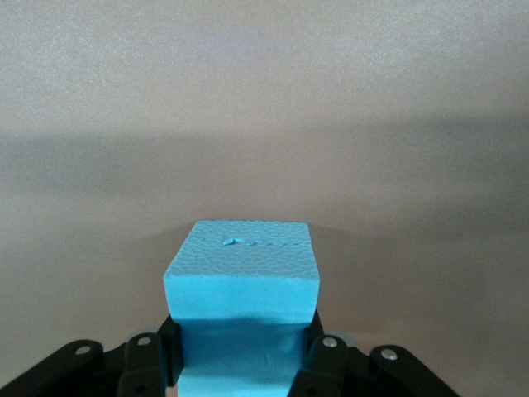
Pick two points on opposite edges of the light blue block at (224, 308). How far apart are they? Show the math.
Real size ≈ 5.7 cm
Edge pixels: (169, 308), (315, 308)
Size in the image = 315 − 169 = 146 px
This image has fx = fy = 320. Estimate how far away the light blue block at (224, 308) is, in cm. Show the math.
Distance from the camera = focal length × real size / size in the image = 320 × 5.7 / 146 = 12.5 cm
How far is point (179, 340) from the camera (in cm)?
12.8
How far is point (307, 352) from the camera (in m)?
0.127
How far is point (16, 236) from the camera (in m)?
0.179
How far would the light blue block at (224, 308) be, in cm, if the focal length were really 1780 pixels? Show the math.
Distance from the camera = focal length × real size / size in the image = 1780 × 5.7 / 146 = 69.5 cm
